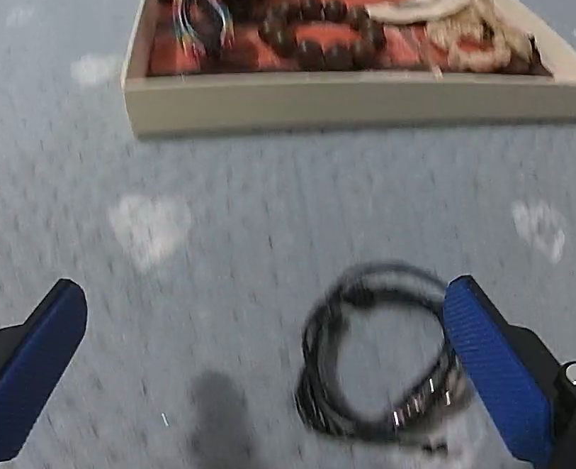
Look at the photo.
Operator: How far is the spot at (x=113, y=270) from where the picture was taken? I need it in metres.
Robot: 0.180
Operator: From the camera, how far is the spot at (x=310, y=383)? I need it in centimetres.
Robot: 15.1
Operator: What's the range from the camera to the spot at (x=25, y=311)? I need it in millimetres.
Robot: 162
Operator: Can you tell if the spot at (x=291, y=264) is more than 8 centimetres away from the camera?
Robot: Yes
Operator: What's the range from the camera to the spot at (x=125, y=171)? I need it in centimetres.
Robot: 21.6
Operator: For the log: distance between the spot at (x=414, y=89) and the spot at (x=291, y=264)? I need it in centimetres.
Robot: 12.2
